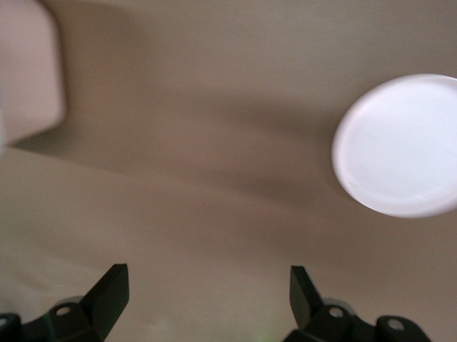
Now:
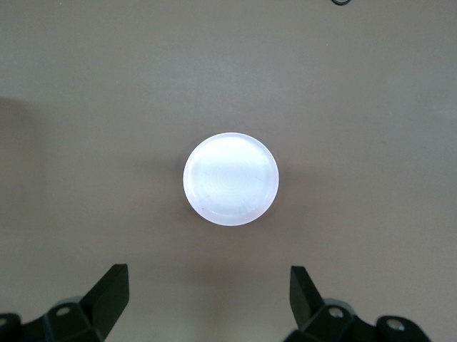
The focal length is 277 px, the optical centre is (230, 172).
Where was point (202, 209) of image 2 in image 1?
[351, 184]
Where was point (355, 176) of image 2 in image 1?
out of view
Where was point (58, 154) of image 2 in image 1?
[167, 86]
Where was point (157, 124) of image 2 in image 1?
[311, 53]
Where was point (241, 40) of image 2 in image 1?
out of view
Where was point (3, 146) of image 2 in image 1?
[104, 70]
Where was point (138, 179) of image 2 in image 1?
[267, 132]
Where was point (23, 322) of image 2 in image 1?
on the gripper
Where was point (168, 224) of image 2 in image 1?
[298, 196]
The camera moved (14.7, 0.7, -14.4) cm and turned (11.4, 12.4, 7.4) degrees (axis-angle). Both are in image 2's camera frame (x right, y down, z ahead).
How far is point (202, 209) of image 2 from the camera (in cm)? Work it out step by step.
Match in image 1: (351, 184)
Lens distortion: small
With the camera's turn undone = (351, 184) rotated by (-11.4, -12.4, -7.4) degrees = (291, 226)
Disparity in x = 291 - 202 = 89 px
Pixels from centre = 291 - 230 = 61 px
Depth = (focal length * move right - pixels from centre * move ahead) / disparity = (277 * 14.7 - 61 * (-14.4)) / 89 = (4071.9 - (-878.4)) / 89 = 4950.3 / 89 = 55.6 cm
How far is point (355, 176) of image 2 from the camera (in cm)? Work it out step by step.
Match in image 1: out of view, so can't triangulate
Estimated depth ≈ 55.6 cm
